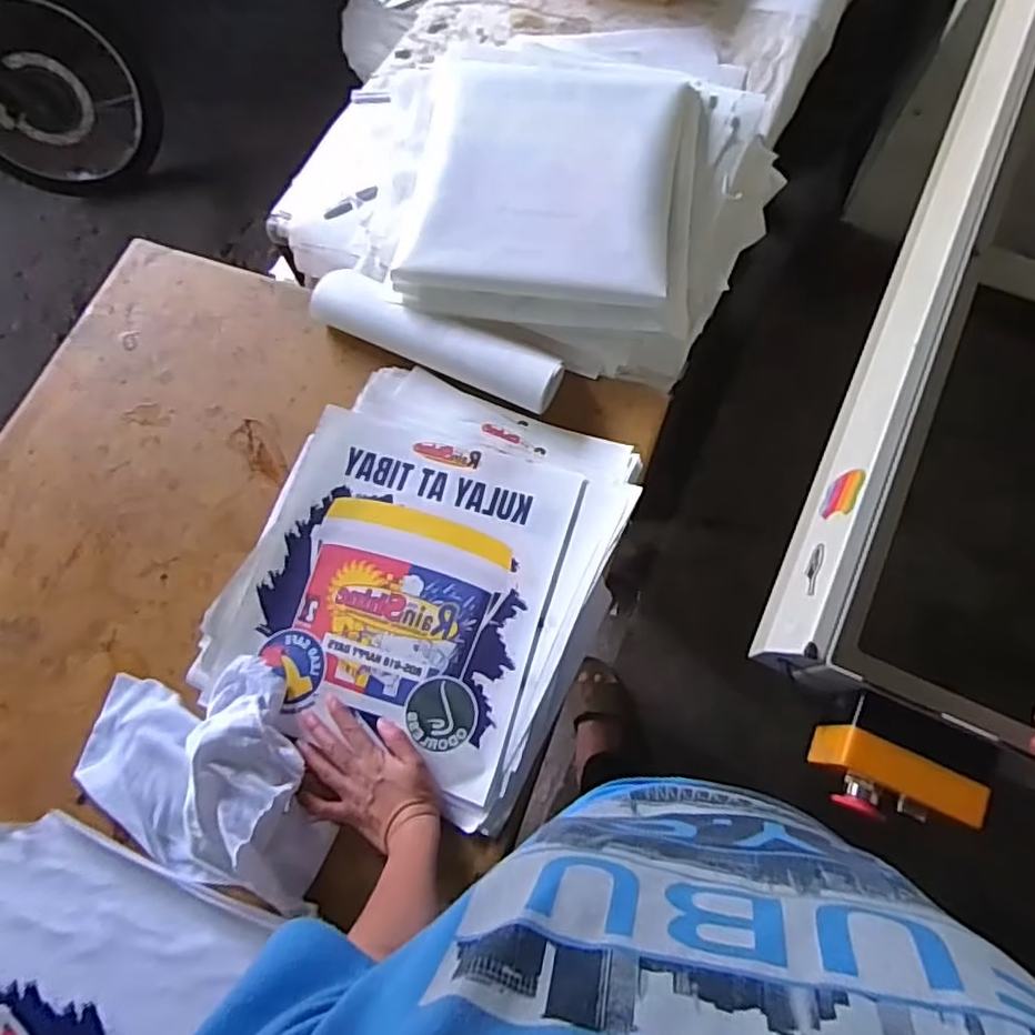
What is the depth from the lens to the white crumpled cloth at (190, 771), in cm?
65.1
